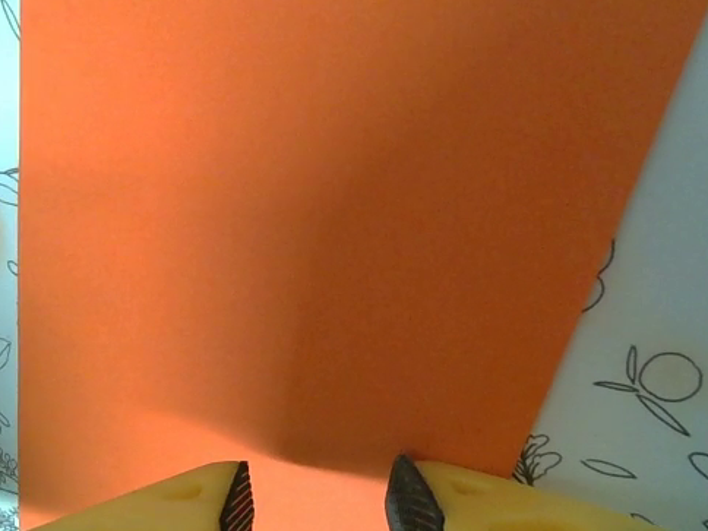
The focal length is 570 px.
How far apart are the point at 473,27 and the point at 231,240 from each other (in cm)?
4.7

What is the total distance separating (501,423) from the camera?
83mm

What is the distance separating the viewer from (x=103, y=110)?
9.3 centimetres

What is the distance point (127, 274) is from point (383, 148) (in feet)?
0.174

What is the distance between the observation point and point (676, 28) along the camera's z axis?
0.063 metres

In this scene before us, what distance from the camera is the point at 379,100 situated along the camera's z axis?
0.251 feet

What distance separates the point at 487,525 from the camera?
70mm

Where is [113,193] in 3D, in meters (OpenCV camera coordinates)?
(-0.042, -0.012, 0.097)

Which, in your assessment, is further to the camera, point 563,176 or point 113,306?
point 113,306

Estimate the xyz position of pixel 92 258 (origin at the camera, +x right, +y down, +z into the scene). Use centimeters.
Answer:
(-4.8, -0.1, 10.3)

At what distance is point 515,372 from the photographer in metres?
0.080

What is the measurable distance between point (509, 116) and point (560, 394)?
3.8 cm

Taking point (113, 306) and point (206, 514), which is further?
point (113, 306)

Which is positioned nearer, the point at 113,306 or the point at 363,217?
the point at 363,217

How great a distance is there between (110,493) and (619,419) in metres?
0.102

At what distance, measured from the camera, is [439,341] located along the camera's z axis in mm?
83

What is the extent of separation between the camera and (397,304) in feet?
0.275

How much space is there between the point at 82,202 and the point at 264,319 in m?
0.040

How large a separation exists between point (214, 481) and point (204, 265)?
34 millimetres

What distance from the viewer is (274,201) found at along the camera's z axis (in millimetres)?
86

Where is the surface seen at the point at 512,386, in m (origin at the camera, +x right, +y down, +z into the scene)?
(0.022, 0.017, 0.081)
